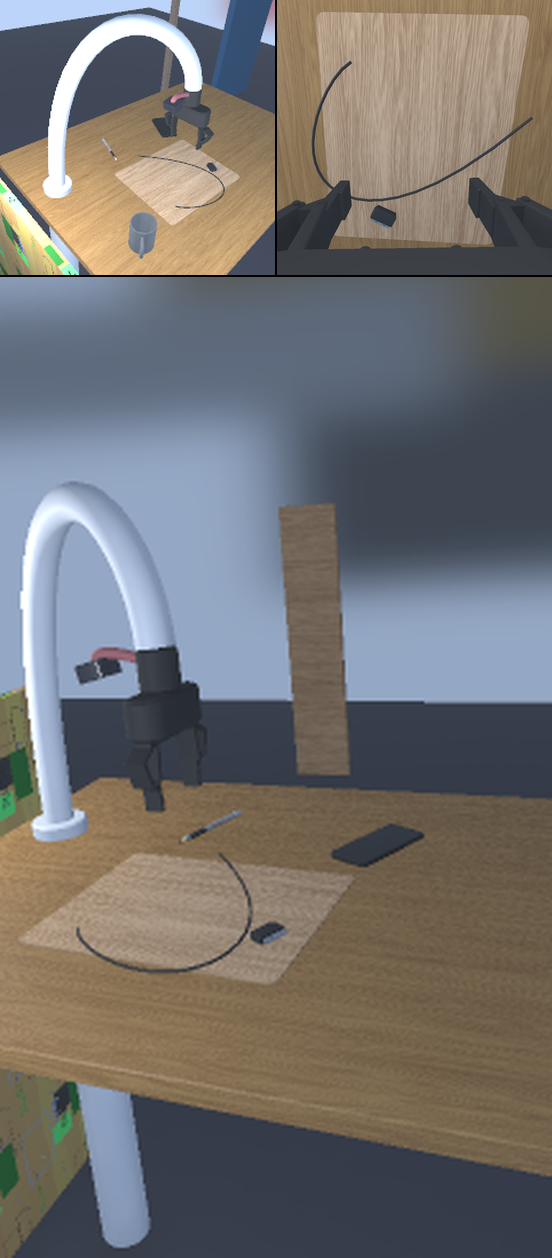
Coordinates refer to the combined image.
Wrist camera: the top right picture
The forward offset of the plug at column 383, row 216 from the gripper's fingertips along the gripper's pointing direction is 5.8 inches.
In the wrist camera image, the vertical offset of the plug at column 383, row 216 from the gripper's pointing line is 4.8 inches down.
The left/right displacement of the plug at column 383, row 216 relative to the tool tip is 1.6 inches left.
